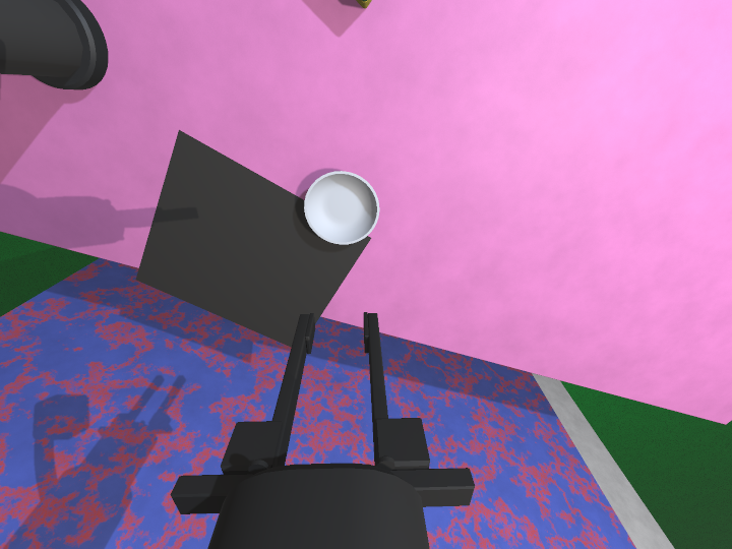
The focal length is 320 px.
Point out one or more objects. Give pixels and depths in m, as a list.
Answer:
- bowl (342, 207): 0.403 m

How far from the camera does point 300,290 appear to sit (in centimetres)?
46.7

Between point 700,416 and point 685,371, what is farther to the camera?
point 700,416

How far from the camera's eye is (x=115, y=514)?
1.555 ft

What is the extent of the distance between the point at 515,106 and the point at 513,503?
30.72 inches

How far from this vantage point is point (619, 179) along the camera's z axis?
38.9 centimetres

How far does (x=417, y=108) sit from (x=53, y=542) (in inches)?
28.74

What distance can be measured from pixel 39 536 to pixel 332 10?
0.746 metres

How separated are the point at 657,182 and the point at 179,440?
83.8cm

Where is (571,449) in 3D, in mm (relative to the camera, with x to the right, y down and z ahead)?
(572, 487, 886)

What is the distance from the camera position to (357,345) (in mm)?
970

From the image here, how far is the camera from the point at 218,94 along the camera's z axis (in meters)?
0.347

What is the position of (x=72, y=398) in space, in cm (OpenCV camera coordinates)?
(-54.3, 22.8, 59.1)

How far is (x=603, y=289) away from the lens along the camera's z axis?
0.464 meters

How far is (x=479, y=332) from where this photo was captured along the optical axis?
19.83 inches

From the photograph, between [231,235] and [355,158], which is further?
[231,235]

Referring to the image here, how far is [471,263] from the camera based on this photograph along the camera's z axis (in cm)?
44.5

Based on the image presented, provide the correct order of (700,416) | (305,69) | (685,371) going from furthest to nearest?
(700,416)
(685,371)
(305,69)
